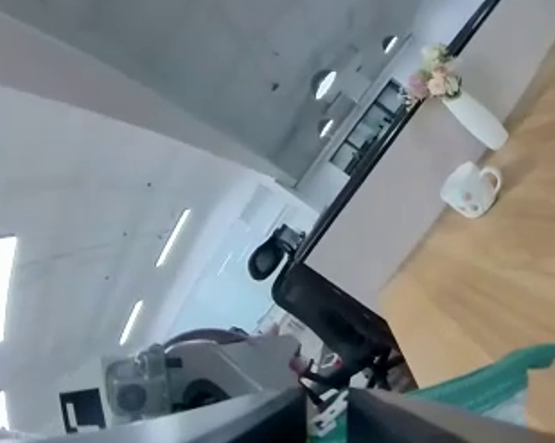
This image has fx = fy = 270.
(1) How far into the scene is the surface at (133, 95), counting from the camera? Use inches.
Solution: 52.0 in.
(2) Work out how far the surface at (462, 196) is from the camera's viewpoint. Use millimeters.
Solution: 468 mm.
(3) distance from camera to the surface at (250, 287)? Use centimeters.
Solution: 549.4 cm.
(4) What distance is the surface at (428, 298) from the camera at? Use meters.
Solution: 0.469 m.
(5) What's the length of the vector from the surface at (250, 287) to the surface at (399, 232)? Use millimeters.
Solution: 5050 mm.
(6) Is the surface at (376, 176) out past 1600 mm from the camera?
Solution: No.
